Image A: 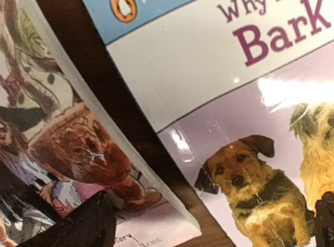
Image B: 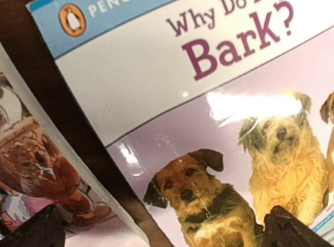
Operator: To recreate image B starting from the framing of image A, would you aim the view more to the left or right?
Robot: right
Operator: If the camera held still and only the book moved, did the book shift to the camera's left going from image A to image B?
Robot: yes
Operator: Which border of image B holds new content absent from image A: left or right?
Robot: right
